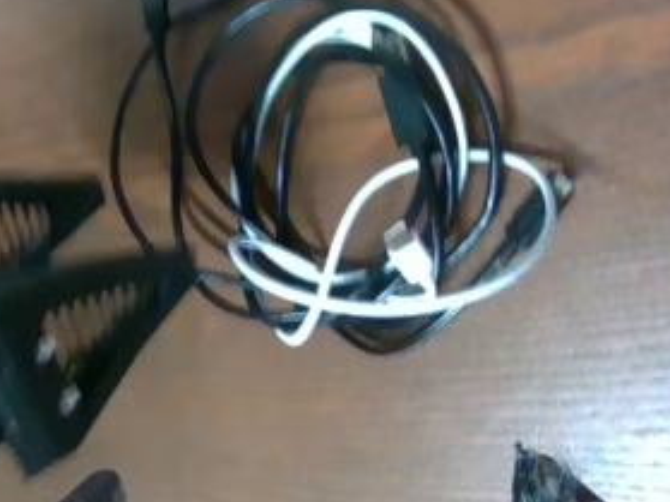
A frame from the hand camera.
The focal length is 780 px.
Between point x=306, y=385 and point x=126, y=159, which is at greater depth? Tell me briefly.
Point x=126, y=159, by depth.
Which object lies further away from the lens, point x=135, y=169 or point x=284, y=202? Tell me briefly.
point x=135, y=169
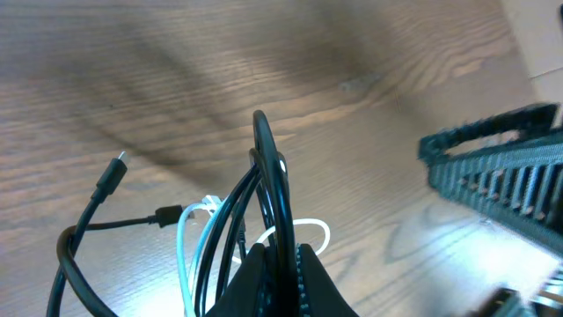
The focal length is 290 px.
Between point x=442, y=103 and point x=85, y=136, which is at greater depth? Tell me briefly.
Point x=442, y=103, by depth.
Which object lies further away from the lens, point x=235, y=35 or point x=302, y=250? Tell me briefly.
point x=235, y=35
